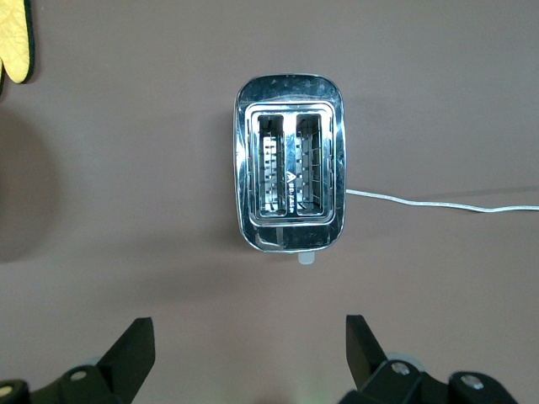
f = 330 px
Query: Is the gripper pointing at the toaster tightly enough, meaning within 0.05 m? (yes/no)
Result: No
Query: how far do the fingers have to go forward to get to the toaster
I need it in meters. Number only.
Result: 0.300
